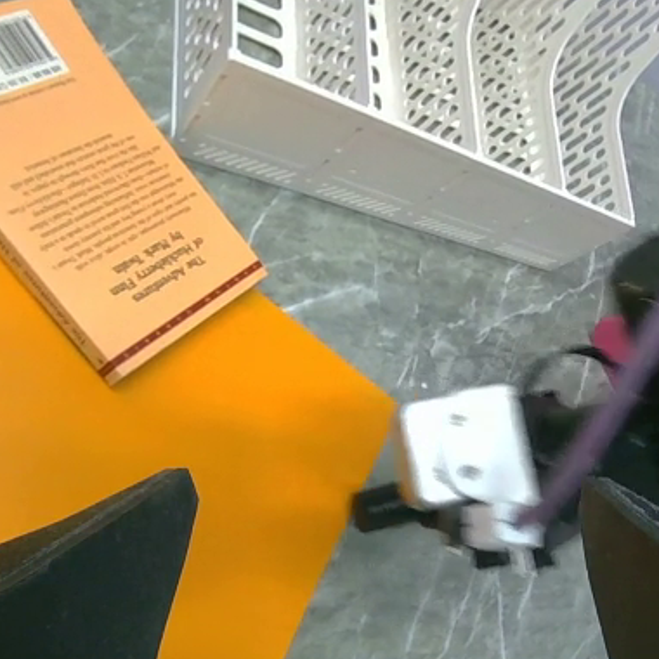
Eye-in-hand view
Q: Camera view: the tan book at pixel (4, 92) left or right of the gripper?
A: My answer: left.
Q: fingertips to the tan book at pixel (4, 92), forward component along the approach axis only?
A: About 231 millimeters along the axis.
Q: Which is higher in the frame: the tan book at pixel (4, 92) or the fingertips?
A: The tan book at pixel (4, 92) is higher in the frame.
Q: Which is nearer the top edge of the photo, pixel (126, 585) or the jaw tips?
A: The jaw tips are closer to the top edge than pixel (126, 585).
